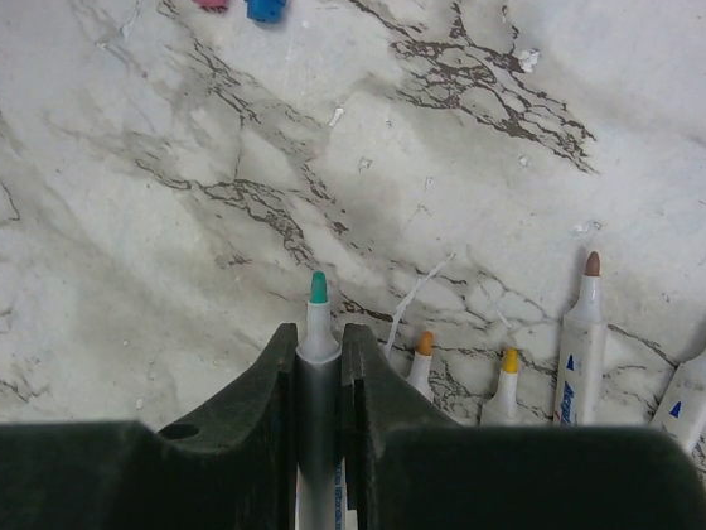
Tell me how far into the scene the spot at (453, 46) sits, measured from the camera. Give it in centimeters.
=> 14.9 cm
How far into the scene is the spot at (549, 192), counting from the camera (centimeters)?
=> 15.1 cm
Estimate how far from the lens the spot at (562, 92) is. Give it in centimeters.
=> 14.7 cm
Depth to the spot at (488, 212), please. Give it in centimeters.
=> 15.4 cm
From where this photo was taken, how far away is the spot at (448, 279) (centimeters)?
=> 15.9 cm
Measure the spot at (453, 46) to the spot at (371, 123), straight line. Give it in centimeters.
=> 3.3 cm
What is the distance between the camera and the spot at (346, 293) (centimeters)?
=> 16.4 cm
